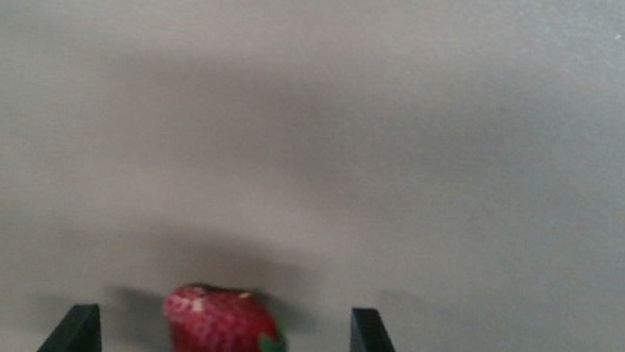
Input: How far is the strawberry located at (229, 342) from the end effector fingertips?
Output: 0.6 in
